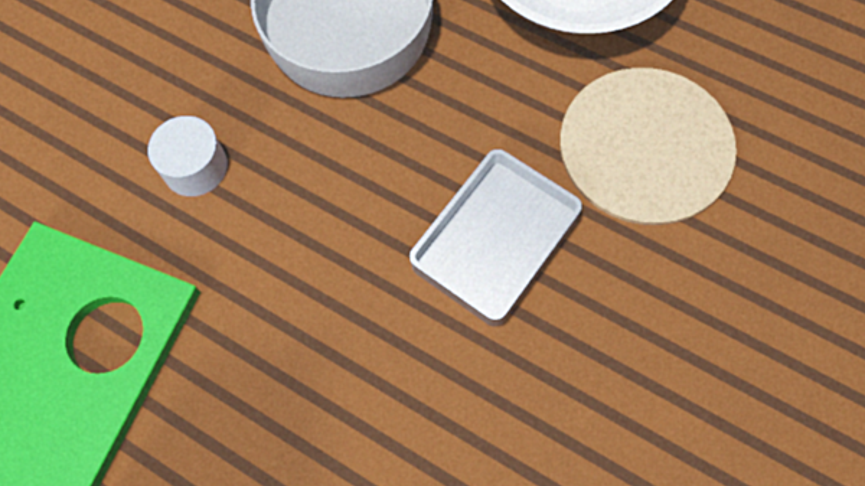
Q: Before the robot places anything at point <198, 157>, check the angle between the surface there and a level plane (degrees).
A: 1
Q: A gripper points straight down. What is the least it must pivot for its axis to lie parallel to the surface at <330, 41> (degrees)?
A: 90
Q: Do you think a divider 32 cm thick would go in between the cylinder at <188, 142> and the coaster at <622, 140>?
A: No.
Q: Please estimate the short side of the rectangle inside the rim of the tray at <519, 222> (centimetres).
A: 5
